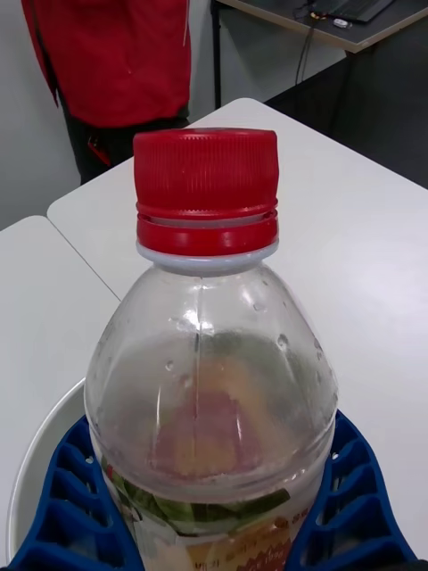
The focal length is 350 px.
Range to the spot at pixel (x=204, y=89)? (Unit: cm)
194.9

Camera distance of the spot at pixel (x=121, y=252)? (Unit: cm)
64.8

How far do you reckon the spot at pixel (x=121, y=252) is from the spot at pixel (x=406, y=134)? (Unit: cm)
218.6

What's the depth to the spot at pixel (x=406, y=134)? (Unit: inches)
83.4

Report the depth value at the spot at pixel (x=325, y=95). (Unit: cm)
241.7

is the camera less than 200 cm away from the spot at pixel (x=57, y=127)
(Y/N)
Y.

